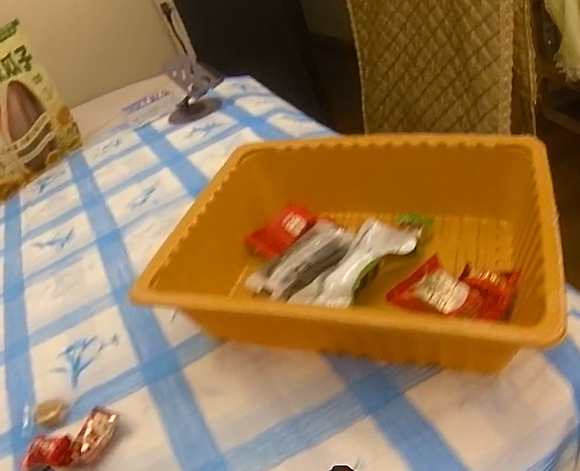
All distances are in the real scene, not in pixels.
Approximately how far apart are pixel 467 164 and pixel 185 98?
519 mm

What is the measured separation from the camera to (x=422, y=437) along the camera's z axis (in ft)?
0.928

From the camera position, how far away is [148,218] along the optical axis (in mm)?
563

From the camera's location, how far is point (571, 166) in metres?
1.774

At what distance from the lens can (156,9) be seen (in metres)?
1.391

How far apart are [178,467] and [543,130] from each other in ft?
7.034

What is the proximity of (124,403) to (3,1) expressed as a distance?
1314mm

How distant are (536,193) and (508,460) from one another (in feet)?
0.589

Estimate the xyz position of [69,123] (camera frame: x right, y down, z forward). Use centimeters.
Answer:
(-35.6, -20.1, 81.5)

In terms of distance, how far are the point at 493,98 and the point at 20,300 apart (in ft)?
2.576

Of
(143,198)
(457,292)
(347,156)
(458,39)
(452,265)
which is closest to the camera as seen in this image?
(457,292)

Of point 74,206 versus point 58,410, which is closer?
point 58,410

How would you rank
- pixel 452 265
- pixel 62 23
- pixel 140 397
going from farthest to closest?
pixel 62 23 > pixel 452 265 > pixel 140 397

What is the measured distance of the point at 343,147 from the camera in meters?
0.452

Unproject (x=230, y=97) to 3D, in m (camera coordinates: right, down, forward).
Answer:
(-0.086, -0.220, 0.809)

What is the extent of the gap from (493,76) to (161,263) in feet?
2.289

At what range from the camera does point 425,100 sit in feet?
3.308

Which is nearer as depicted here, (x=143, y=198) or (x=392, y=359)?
(x=392, y=359)

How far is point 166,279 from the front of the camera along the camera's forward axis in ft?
1.205

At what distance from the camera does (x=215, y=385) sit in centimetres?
34.9

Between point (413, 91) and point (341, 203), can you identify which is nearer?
point (341, 203)

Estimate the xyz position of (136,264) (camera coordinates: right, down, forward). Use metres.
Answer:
(-0.148, 0.027, 0.497)

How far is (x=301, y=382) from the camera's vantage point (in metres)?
0.336
